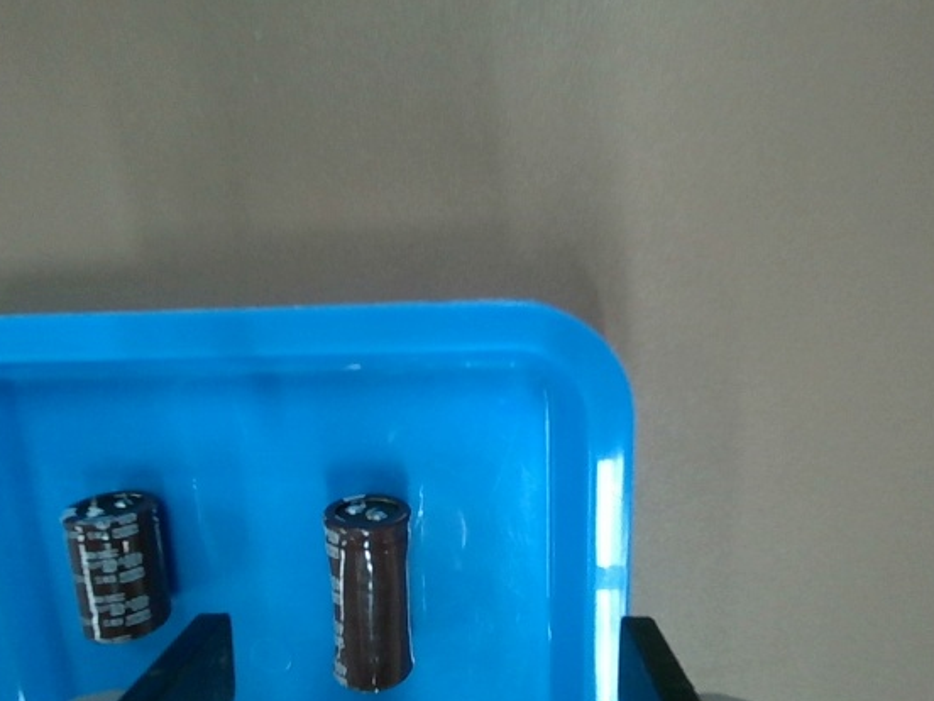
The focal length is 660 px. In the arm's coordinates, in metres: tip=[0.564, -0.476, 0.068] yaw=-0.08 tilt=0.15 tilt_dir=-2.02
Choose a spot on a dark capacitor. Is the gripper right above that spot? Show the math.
Dark capacitor: pixel (369, 591)
Where the gripper would land: (449, 529)
Error right in the picture ≈ -0.023 m
Error up in the picture ≈ -0.008 m
Picture right, in the arm's axes = (cos(yaw), sin(yaw)) = (cos(-0.08), sin(-0.08)) = (0.997, -0.080)
Picture up, in the arm's axes = (-sin(yaw), cos(yaw)) = (0.080, 0.997)
Move = error right · picture right + error up · picture up = -0.023 · (0.997, -0.080) + (-0.008) · (0.080, 0.997) = (-0.024, -0.006) m
Target = tip + move = (0.564, -0.476) + (-0.024, -0.006) = (0.540, -0.482) m
Distance to move = √((-0.024)² + (-0.006)²) = 0.025 m
Lined up (within 0.02 m)? 0.025 ≥ 0.02, so no
